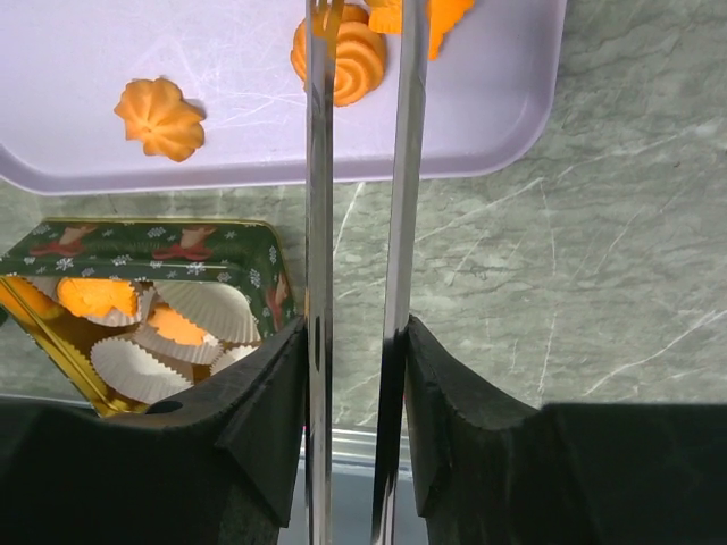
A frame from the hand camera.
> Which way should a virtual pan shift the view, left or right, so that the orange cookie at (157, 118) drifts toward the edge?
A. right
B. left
A
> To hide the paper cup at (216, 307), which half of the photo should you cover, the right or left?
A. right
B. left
B
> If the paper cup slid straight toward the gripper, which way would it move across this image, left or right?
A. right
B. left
A
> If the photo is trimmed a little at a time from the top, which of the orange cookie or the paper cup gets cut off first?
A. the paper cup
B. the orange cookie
B
